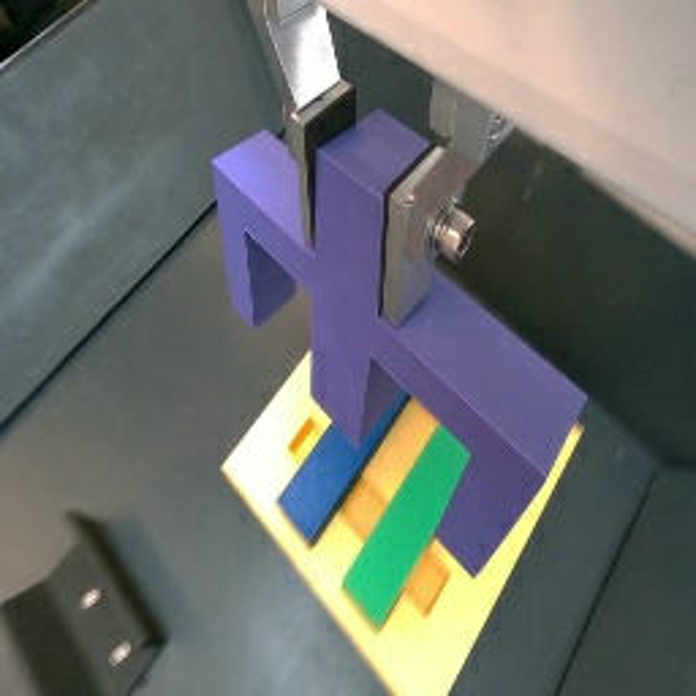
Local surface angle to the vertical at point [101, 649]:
88°
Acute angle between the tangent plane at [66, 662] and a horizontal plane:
52°
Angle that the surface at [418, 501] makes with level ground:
0°
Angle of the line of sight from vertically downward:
26°
